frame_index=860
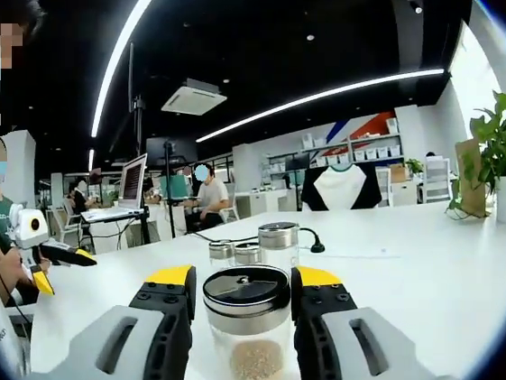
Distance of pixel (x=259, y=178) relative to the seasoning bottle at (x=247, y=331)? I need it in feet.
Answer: 18.0 feet
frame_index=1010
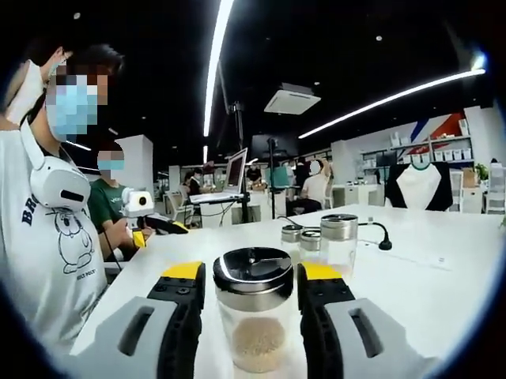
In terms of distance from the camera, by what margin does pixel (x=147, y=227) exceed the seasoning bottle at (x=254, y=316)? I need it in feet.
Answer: 1.0 feet
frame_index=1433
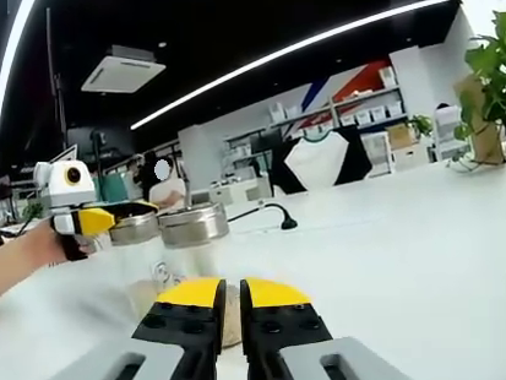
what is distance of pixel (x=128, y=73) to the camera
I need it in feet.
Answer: 9.6 feet
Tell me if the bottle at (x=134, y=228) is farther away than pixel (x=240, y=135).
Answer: No
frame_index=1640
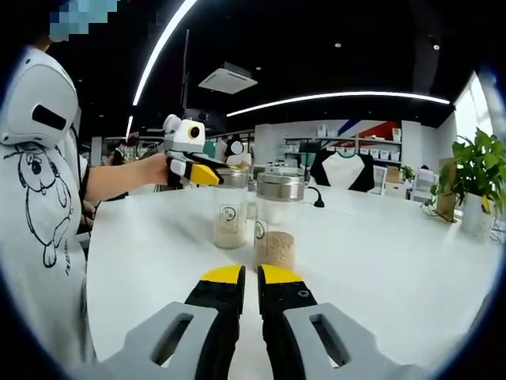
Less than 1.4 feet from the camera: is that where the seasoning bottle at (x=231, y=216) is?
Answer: Yes
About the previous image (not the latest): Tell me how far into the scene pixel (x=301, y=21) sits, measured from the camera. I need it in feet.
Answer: 10.4 feet
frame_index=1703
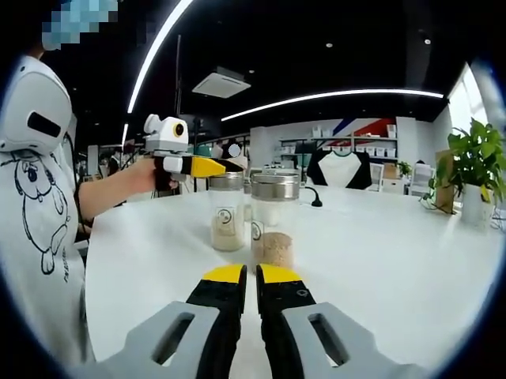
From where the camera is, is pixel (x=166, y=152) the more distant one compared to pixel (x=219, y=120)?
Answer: No
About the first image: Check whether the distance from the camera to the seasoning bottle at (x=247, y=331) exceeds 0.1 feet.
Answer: Yes
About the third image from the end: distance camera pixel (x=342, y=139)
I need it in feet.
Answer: 3.7 feet
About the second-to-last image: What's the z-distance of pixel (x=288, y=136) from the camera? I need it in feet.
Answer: 17.1 feet
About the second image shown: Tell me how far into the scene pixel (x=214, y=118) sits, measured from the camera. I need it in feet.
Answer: 13.7 feet
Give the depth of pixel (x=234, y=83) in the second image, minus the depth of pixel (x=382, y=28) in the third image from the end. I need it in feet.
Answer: -3.6 feet
